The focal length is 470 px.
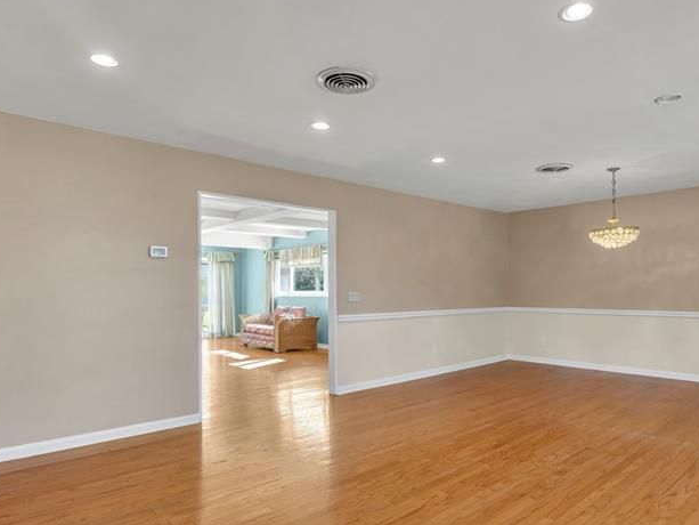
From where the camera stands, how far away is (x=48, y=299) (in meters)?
3.77

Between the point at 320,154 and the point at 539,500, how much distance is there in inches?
136

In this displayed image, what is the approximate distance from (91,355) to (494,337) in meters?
5.93

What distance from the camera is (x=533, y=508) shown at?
2512 millimetres

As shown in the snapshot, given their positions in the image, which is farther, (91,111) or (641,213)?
(641,213)

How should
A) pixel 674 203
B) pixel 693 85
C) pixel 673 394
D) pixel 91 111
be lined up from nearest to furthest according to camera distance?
pixel 693 85
pixel 91 111
pixel 673 394
pixel 674 203

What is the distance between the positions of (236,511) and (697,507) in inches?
103

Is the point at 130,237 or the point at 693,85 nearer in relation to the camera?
the point at 693,85

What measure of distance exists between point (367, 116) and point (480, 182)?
8.41 feet

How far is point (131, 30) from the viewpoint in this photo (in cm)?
249

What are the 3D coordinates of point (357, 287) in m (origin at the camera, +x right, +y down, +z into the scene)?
(0.13, 0.32, 5.77)

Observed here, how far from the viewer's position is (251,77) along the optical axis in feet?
9.82

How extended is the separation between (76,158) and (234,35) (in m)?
2.16

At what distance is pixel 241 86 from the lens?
312cm

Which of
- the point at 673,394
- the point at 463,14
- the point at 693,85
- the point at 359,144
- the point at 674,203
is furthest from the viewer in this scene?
the point at 674,203

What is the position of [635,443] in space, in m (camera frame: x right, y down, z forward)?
(2.31, 1.46, 3.50)

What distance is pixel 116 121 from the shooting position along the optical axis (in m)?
3.81

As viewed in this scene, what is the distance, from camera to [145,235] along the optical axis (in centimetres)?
424

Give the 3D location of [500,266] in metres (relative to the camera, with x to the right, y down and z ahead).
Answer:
(2.62, 0.08, 7.83)

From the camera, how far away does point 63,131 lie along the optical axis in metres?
3.91

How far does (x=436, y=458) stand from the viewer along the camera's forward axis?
3336 millimetres

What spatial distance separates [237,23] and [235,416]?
3579 mm
